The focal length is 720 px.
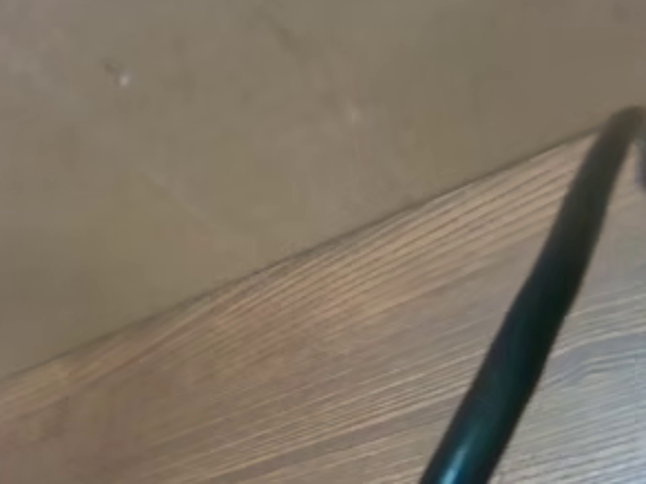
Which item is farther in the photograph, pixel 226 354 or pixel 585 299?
pixel 226 354

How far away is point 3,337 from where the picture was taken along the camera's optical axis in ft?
2.187

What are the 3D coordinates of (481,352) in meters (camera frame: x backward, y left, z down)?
(-0.483, -0.108, 0.076)

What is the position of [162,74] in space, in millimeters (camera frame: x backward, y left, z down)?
(-440, 96, -100)

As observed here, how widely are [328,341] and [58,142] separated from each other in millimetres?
237

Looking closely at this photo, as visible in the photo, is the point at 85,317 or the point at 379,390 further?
the point at 85,317

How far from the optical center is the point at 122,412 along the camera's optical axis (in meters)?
0.626

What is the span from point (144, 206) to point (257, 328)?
0.135m

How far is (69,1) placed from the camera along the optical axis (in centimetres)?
39.6

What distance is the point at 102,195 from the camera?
52.5 centimetres

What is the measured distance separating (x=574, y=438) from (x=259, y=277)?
0.294 m

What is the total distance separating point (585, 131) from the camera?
20.37 inches

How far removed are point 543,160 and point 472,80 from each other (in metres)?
0.098

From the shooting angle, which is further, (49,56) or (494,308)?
(494,308)

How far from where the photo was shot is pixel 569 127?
1.680 ft

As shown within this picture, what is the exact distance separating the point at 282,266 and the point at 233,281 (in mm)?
50

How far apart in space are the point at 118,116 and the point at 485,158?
259mm

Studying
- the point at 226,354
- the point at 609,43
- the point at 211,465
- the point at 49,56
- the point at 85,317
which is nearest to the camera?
the point at 49,56

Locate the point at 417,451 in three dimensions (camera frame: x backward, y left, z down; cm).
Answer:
(-47.3, -6.3, 14.1)

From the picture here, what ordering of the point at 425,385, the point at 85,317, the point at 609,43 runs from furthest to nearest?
1. the point at 85,317
2. the point at 425,385
3. the point at 609,43

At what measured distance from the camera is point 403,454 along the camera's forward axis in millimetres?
477

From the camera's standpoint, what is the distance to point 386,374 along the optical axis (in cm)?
51.1

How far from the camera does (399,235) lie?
1.842 ft
